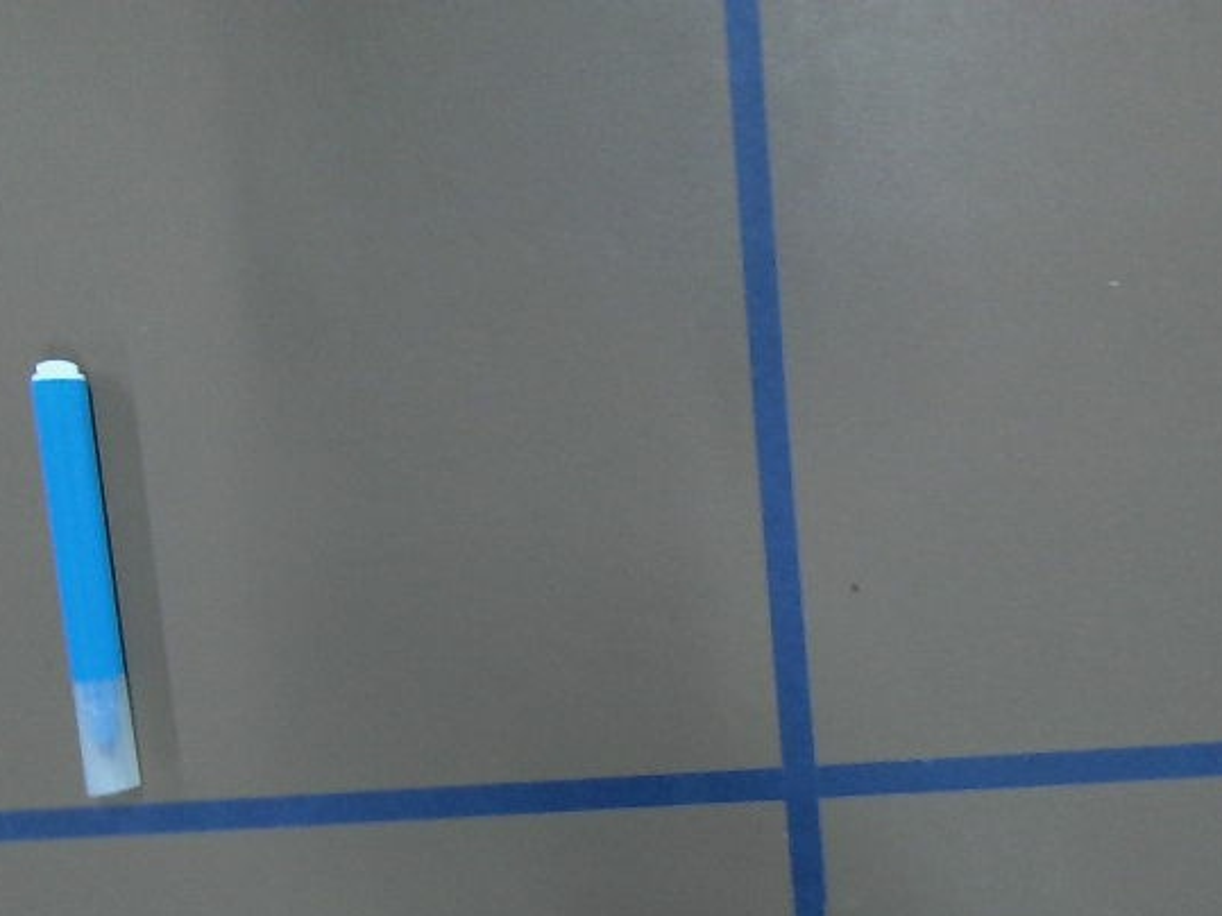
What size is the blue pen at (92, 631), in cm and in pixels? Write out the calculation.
Actual span ≈ 13.7 cm
Opposite edges: (56, 362), (114, 791)
Span in pixels = sqrt((114 - 56)^2 + (791 - 362)^2) = 433 px
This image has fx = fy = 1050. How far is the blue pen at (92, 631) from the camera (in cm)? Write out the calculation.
Distance from the camera = focal length * actual span / span in pixels = 1050 * 13.7 / 433 = 33.2 cm
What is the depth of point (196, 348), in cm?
33.1
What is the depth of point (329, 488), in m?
0.33
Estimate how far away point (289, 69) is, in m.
0.33
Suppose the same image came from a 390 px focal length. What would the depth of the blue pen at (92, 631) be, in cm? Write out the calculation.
Distance from the camera = focal length * actual span / span in pixels = 390 * 13.7 / 433 = 12.3 cm
